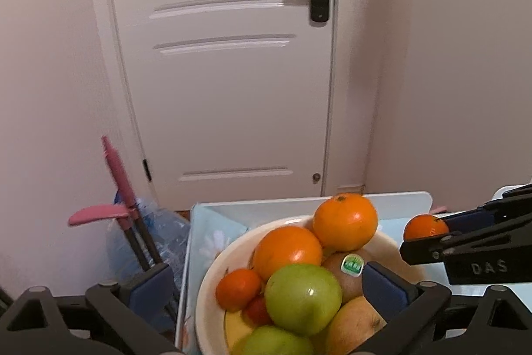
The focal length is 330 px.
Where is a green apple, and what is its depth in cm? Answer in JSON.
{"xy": [303, 299], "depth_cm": 21.3}
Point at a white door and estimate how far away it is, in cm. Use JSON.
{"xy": [228, 66], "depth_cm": 108.5}
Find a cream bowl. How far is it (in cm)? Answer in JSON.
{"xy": [211, 270], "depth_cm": 27.3}
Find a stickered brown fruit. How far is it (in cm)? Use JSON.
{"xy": [352, 266], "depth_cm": 26.3}
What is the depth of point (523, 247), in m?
0.108
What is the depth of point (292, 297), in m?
0.214
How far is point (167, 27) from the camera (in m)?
0.974
